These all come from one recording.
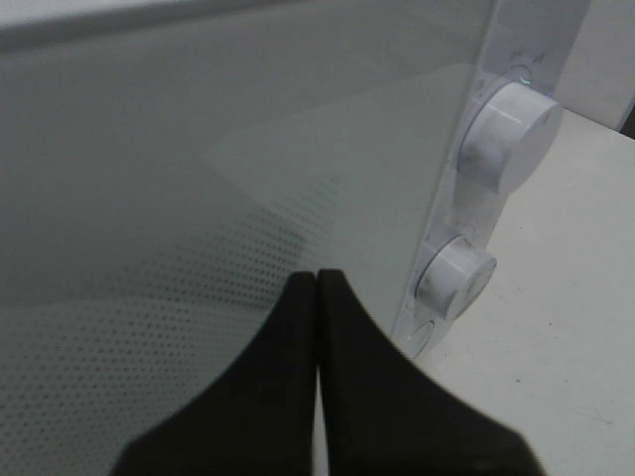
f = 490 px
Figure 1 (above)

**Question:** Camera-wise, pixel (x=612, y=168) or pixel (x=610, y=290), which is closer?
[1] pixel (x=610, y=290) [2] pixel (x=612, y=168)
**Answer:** [1]

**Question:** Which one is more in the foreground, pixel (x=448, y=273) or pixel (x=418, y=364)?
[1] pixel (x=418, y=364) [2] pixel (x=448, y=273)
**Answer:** [2]

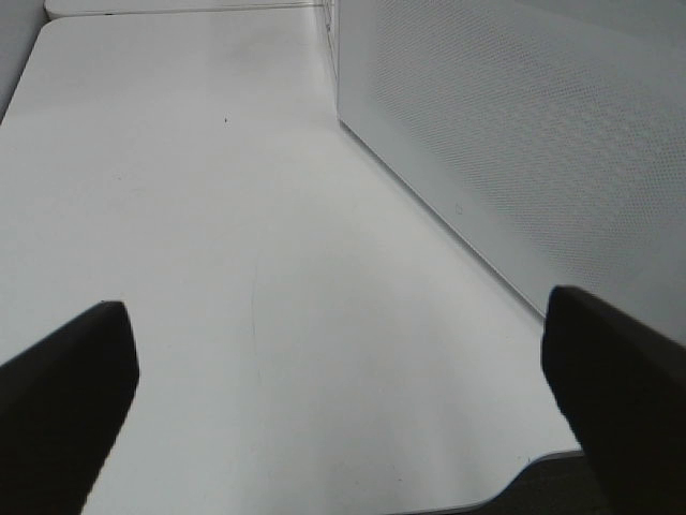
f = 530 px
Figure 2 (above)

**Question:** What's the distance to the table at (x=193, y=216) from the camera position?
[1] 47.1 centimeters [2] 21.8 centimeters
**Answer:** [1]

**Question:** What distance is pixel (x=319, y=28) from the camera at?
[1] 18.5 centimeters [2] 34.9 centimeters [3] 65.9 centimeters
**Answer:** [3]

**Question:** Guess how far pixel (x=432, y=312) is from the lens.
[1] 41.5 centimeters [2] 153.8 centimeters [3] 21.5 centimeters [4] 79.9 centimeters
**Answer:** [1]

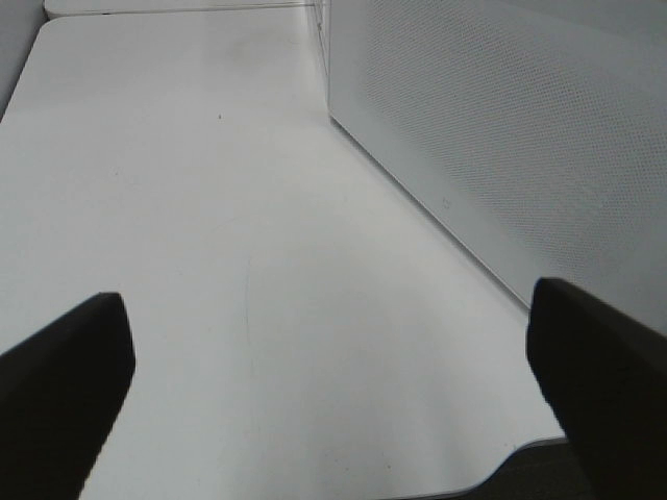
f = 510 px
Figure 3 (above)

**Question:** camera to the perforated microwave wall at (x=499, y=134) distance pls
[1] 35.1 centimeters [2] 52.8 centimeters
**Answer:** [1]

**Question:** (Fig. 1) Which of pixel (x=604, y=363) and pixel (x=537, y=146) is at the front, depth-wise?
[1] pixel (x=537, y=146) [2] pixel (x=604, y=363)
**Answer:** [1]

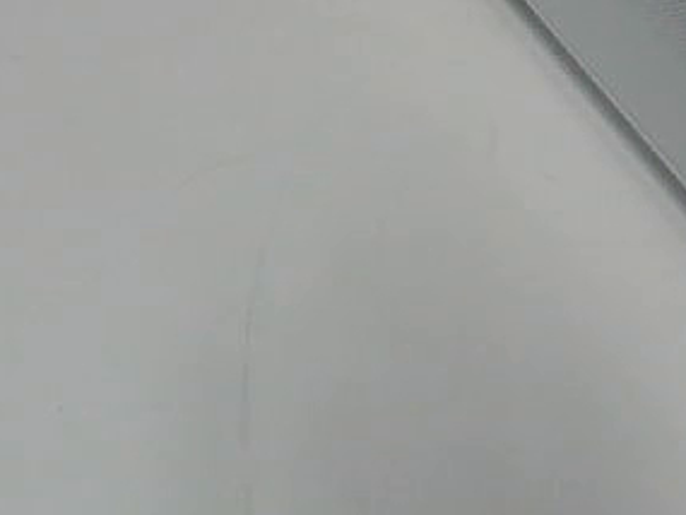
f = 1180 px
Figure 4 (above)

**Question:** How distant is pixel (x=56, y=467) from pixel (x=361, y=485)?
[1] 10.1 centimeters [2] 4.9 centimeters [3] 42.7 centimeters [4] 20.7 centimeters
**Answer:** [1]

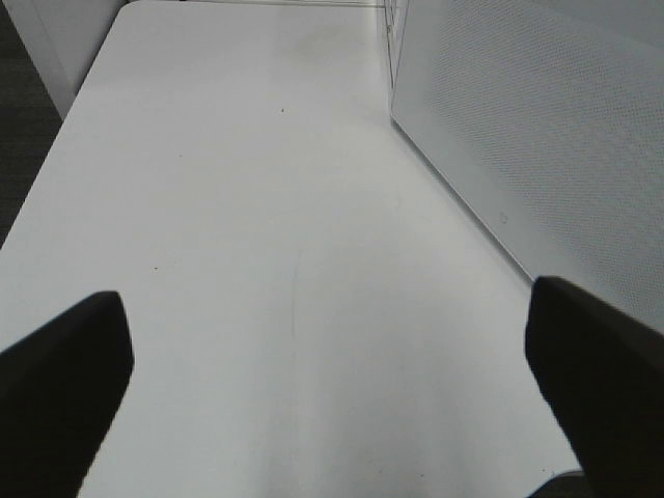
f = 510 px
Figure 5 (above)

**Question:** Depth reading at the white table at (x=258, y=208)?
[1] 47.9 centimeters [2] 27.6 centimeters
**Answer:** [1]

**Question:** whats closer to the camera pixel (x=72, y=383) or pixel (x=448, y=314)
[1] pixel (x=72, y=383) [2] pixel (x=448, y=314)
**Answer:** [1]

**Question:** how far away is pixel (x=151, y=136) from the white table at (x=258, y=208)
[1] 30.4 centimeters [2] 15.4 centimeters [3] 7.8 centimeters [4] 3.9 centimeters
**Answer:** [2]

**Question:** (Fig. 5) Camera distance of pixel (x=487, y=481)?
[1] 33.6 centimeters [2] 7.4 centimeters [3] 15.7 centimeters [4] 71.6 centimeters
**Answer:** [1]

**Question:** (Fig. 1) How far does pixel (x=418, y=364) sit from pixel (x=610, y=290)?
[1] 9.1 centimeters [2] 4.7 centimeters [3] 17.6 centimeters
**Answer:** [3]

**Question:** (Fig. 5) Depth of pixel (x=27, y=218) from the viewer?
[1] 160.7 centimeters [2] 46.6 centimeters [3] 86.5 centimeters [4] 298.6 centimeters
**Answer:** [2]

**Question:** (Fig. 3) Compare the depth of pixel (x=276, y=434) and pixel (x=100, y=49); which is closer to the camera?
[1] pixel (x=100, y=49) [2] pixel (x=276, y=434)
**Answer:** [2]

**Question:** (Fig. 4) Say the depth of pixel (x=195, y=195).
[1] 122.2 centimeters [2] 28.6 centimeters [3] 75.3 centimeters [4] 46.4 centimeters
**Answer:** [4]

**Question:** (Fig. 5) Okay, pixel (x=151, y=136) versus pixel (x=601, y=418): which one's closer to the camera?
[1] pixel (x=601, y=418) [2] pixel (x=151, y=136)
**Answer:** [1]

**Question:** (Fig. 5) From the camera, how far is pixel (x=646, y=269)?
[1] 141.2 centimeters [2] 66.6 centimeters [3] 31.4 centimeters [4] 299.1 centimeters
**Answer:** [3]

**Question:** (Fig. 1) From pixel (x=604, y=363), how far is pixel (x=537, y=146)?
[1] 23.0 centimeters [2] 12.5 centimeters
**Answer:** [1]

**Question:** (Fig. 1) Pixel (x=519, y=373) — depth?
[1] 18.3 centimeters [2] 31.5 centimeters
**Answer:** [2]

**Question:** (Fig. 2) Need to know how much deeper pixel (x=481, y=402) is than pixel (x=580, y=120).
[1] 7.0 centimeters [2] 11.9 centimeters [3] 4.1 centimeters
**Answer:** [1]

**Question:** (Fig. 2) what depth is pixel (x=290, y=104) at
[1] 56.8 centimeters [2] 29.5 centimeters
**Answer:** [1]

